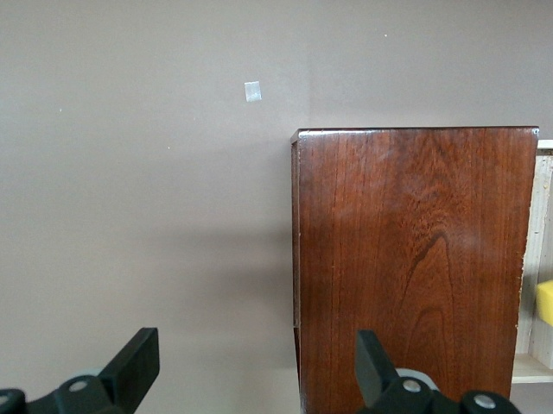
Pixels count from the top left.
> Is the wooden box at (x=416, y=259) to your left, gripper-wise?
No
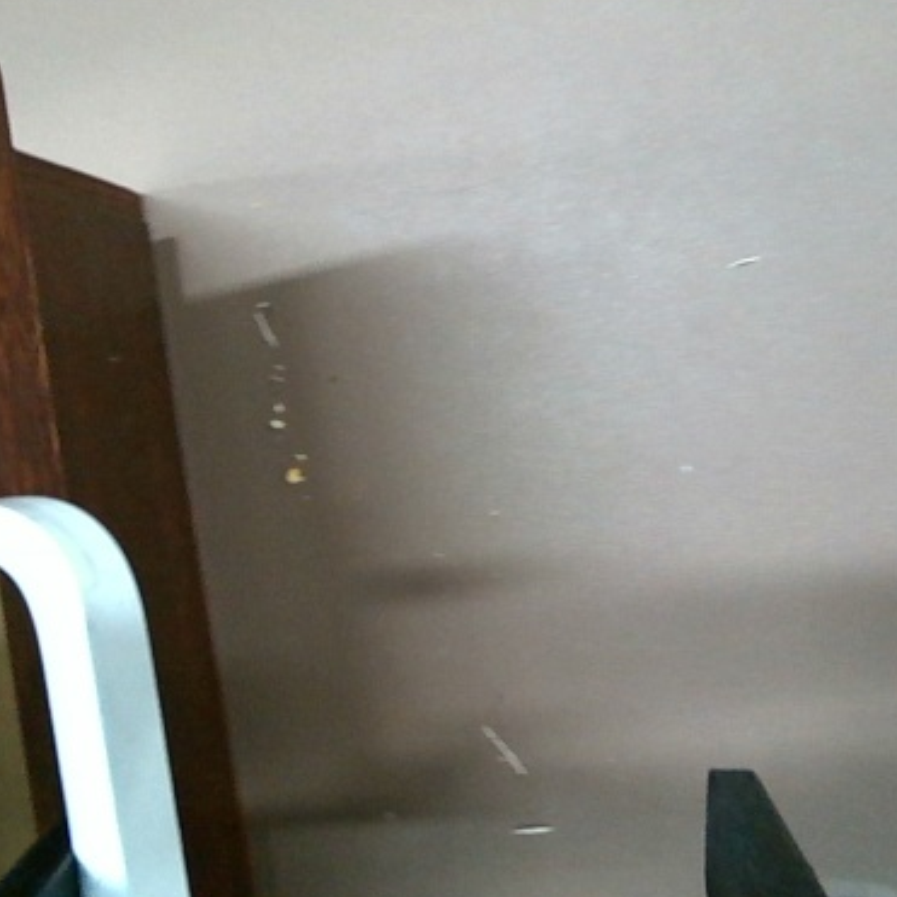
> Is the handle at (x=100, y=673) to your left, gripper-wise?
Yes
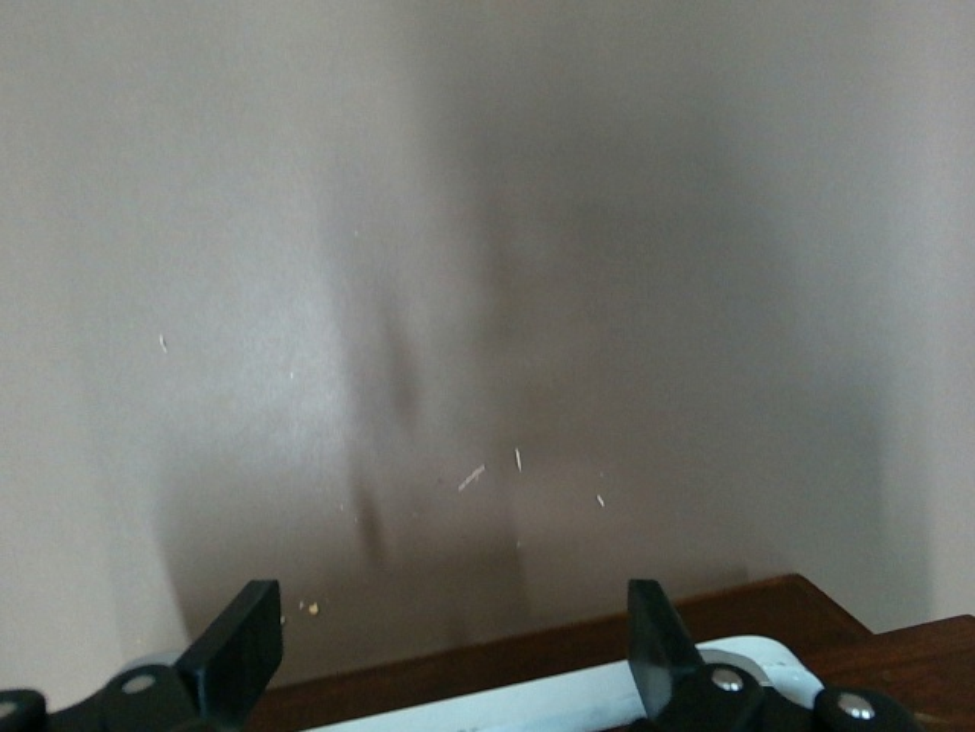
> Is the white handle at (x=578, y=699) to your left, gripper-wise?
No
